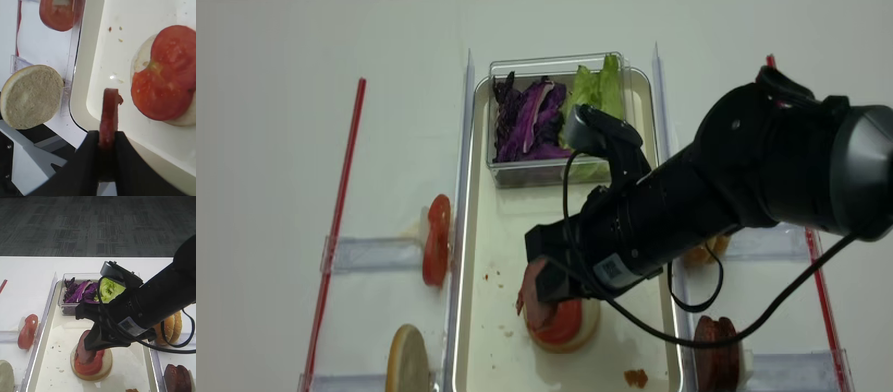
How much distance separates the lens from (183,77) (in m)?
0.17

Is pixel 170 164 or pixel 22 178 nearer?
pixel 170 164

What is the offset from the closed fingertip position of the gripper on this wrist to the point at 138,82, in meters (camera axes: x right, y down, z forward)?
(0.037, -0.046, 0.085)

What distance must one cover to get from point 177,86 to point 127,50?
0.261ft

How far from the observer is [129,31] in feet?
0.74

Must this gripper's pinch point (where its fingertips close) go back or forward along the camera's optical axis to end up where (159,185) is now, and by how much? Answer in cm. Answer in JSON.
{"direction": "back", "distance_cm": 5.4}

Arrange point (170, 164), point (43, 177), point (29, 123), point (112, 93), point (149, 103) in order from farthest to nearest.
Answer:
point (43, 177) → point (29, 123) → point (170, 164) → point (149, 103) → point (112, 93)

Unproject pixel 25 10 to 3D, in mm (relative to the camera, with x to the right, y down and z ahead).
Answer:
(-125, -151, 347)

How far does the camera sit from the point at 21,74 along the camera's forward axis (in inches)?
9.86

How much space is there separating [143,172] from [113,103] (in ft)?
0.16

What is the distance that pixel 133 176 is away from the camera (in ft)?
0.24

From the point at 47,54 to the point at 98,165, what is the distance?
0.857 ft

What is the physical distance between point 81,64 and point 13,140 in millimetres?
226

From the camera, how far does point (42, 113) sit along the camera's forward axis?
294 mm

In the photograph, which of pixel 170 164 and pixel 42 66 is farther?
pixel 42 66

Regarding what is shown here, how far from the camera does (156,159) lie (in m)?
0.22

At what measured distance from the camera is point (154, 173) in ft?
0.25

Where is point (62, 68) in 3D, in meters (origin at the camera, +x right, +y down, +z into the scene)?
(-0.055, -0.046, 0.310)

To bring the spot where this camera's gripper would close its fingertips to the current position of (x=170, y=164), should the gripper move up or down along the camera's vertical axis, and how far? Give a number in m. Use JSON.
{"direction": "down", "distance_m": 0.043}

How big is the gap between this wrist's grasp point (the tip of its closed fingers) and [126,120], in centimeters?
13.1

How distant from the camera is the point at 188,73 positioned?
0.17 meters

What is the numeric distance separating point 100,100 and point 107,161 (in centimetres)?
17.0

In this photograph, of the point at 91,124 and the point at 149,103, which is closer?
the point at 149,103

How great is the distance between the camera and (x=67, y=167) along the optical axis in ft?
0.26

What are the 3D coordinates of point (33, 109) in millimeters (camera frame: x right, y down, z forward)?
(-88, 15, 279)

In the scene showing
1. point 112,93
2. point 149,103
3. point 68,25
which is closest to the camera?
point 112,93

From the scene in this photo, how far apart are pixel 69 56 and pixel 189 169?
209mm
